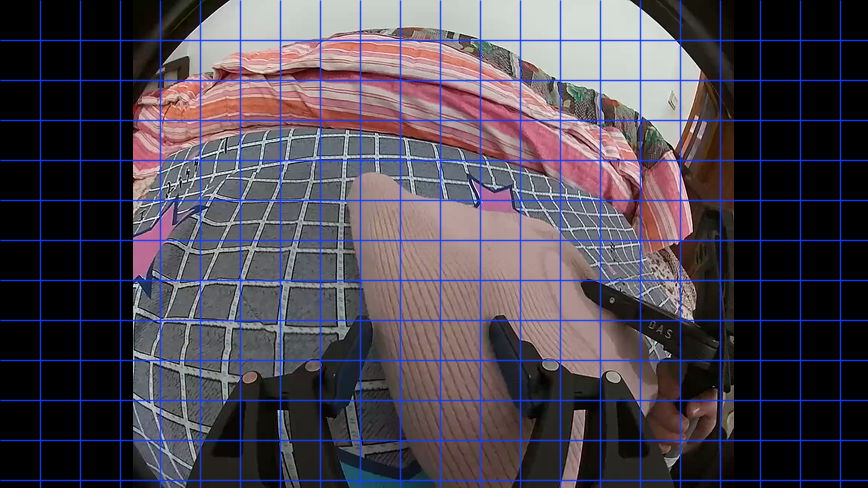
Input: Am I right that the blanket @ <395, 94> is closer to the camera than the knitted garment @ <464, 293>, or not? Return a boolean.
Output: False
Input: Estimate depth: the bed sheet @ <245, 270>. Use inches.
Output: 5.7 inches.
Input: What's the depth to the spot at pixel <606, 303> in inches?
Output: 5.9 inches.
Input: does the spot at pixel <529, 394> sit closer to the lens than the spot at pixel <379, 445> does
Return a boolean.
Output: True
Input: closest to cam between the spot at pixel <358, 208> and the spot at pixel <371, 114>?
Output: The spot at pixel <358, 208>.
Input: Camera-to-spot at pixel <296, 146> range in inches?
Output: 9.8 inches.
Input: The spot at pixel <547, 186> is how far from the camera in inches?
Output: 14.3 inches.
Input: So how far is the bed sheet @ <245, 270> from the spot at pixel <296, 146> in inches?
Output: 7.8 inches.
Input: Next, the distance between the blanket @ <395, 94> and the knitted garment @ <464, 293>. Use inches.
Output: 13.6 inches.
